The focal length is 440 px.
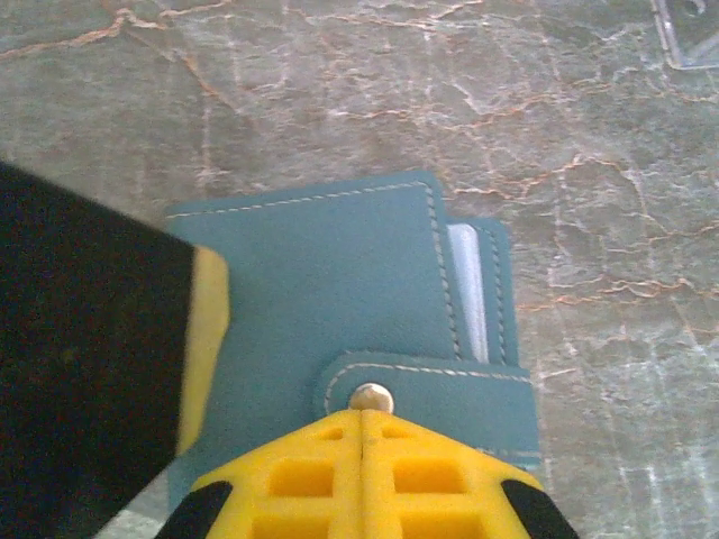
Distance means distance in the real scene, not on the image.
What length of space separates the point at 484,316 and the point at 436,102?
2.48 inches

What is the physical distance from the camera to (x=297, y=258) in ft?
0.335

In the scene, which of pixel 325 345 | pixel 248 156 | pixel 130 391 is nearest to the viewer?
pixel 130 391

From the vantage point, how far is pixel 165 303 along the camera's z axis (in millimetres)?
64

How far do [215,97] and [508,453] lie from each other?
0.385ft

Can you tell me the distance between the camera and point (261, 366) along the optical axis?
9.7 cm

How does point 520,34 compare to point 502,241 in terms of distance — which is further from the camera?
point 520,34

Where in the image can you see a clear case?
(695, 32)

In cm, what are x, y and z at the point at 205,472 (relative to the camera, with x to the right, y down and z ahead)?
(-3.5, 4.5, 9.5)

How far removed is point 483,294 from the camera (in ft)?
0.345

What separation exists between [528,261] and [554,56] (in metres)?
0.064

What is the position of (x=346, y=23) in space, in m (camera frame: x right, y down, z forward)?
(-0.005, -0.072, 0.129)

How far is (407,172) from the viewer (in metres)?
0.111

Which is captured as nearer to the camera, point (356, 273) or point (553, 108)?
point (356, 273)

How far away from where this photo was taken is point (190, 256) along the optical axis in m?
0.068

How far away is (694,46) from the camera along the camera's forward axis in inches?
5.25

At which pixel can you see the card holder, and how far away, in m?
[327, 282], 0.101 m

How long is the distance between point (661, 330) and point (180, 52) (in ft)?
0.505

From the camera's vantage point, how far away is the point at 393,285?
101 millimetres
